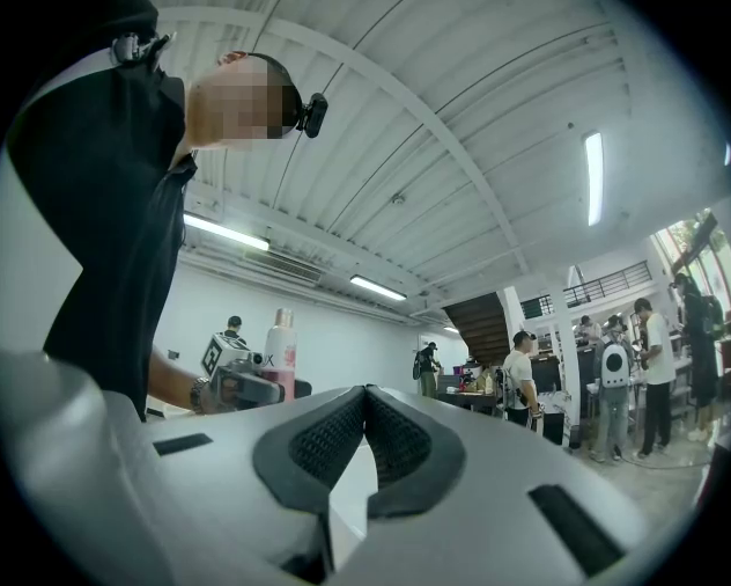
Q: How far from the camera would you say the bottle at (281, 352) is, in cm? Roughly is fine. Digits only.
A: 23
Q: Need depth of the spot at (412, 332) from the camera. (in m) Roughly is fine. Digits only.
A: 4.81
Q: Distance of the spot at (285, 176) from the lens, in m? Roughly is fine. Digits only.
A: 1.47
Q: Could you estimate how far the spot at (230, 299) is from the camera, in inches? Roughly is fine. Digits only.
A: 104
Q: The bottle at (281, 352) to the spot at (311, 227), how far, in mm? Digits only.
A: 2149
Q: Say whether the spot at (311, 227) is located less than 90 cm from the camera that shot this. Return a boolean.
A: false
